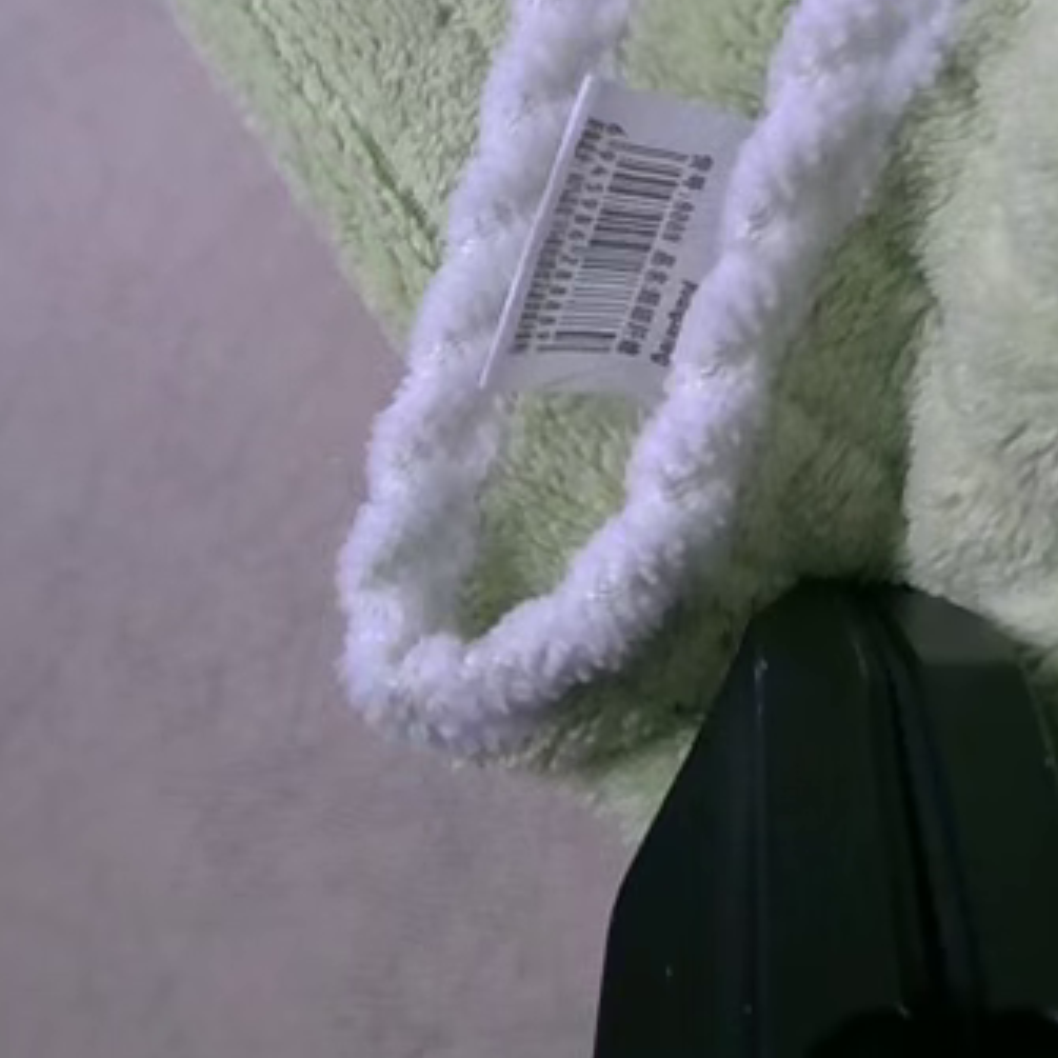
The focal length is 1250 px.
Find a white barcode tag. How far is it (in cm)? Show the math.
Location: (604, 228)
Opposite edges: (569, 394), (672, 99)
Apparent size = sqrt((672 - 569)^2 + (394 - 99)^2) = 312 px
True size: about 2.1 cm
Depth = focal length * true size / apparent size = 1250 * 2.1 / 312 = 8.4 cm
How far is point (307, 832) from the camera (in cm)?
11.5
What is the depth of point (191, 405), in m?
0.126
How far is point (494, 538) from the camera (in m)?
0.091
